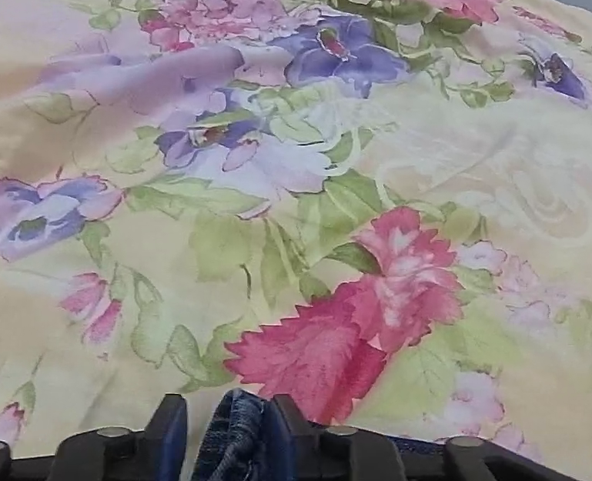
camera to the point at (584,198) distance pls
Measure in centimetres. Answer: 29.4 centimetres
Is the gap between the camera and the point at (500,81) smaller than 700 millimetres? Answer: yes
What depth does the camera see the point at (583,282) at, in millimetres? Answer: 238 millimetres
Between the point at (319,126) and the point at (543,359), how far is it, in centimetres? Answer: 17.6 centimetres
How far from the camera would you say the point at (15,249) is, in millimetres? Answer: 218 millimetres
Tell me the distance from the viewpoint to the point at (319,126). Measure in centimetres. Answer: 31.5 centimetres
